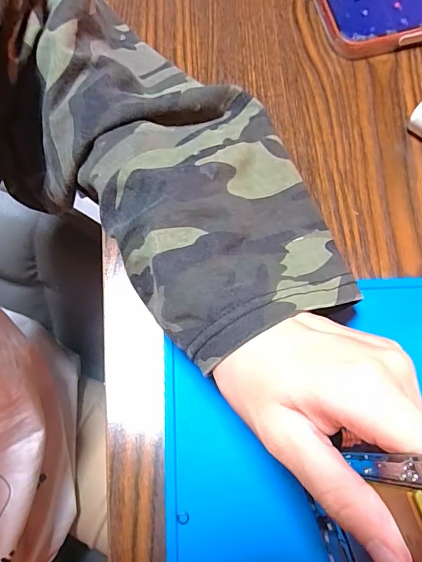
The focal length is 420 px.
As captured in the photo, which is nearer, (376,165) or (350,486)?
(350,486)

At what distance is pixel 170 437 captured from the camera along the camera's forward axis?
23.2 cm

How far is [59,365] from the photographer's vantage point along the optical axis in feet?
1.485

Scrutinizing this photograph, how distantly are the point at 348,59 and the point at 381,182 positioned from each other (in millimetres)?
98

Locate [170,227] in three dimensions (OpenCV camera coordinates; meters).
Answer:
(-0.017, -0.020, 0.192)

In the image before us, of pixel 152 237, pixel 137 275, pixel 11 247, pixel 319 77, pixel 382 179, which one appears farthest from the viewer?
pixel 11 247

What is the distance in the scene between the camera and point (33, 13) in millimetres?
241

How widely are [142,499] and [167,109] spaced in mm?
209

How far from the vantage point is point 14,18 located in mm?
227

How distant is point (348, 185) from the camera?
28.5cm

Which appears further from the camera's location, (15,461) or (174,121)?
(15,461)

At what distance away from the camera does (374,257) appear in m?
0.266

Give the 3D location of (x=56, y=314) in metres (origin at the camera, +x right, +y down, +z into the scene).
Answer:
(-0.178, 0.047, 0.492)

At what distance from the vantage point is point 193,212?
19.6 cm

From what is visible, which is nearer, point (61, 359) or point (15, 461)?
point (15, 461)

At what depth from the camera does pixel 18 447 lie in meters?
0.321

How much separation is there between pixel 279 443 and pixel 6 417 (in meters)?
0.231

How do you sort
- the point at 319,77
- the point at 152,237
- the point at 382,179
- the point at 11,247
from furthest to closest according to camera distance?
the point at 11,247 → the point at 319,77 → the point at 382,179 → the point at 152,237

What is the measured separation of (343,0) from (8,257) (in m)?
0.370

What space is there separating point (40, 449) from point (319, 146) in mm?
311

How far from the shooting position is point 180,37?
32.5 centimetres

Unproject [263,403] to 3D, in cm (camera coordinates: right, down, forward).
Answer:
(2.0, 4.8, 15.0)

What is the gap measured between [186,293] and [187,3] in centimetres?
25.4
